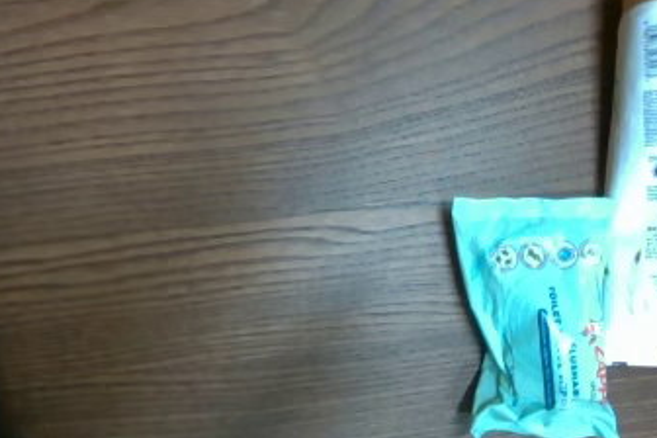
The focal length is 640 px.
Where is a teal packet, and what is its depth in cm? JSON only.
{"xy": [532, 241], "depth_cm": 32.5}
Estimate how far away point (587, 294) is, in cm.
31.8
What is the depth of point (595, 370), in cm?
31.1
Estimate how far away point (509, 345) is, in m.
0.323
